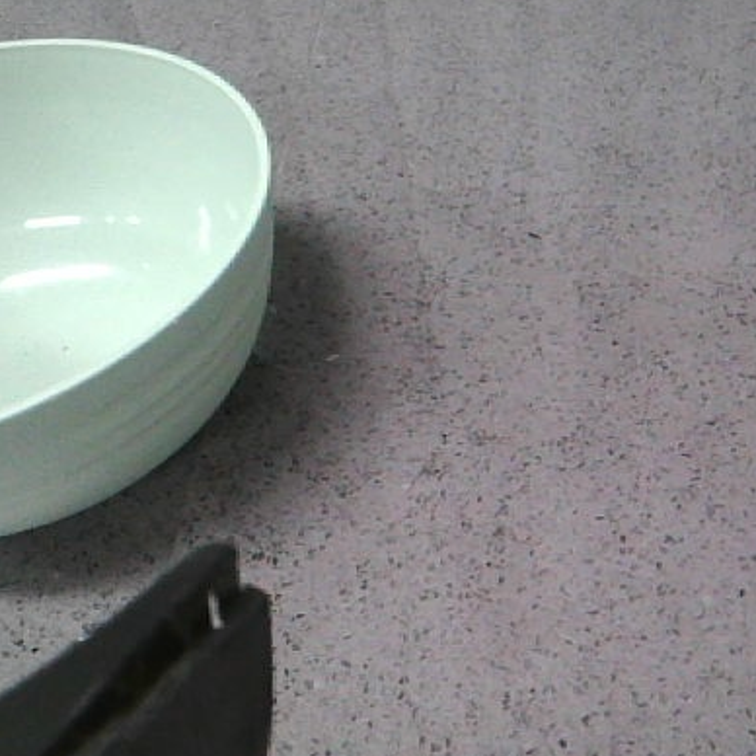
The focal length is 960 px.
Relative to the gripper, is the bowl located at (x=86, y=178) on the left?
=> yes
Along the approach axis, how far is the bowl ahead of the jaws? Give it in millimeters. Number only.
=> 284
